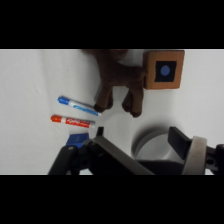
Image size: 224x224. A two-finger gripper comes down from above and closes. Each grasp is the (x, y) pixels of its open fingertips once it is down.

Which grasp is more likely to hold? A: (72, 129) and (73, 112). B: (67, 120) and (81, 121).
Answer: A

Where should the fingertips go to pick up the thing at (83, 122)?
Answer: [[73, 127], [75, 114]]

